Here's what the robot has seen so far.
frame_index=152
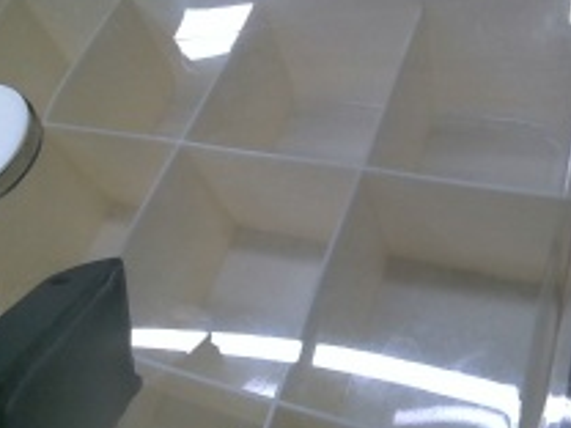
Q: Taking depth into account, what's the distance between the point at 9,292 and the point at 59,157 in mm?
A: 48 millimeters
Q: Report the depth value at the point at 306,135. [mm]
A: 226 millimeters
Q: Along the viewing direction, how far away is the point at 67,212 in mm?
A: 220 millimeters
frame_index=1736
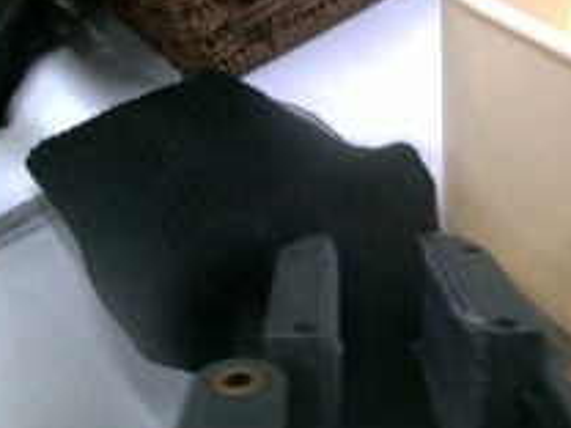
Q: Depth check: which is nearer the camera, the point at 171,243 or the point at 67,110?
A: The point at 171,243
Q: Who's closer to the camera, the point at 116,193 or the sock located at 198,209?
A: The sock located at 198,209
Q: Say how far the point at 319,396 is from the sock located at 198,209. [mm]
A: 67 millimeters
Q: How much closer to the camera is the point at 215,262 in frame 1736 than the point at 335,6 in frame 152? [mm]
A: 84 millimeters
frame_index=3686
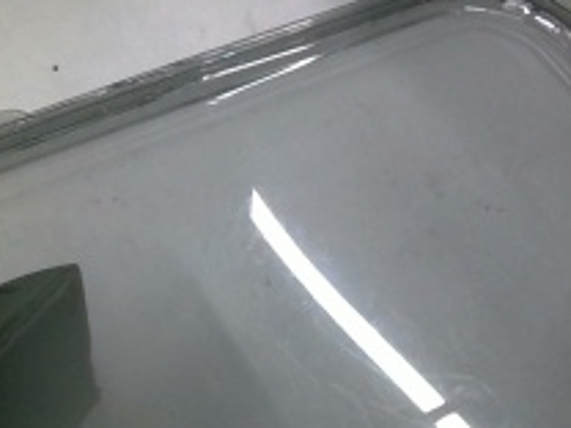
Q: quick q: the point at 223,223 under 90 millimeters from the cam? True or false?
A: False
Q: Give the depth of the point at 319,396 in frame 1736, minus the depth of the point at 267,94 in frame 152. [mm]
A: -149 millimeters
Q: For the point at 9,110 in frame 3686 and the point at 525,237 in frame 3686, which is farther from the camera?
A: The point at 9,110 in frame 3686
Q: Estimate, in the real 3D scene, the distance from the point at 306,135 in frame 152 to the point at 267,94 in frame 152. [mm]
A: 21 millimeters
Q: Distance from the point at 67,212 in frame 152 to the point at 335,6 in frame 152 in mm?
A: 118 millimeters
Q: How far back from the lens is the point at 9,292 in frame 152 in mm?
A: 201 millimeters
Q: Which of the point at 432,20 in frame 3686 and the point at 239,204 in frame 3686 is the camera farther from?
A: The point at 432,20 in frame 3686
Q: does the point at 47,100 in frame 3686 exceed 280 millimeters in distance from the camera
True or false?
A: False
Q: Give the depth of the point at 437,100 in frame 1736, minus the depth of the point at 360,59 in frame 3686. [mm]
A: 63 millimeters
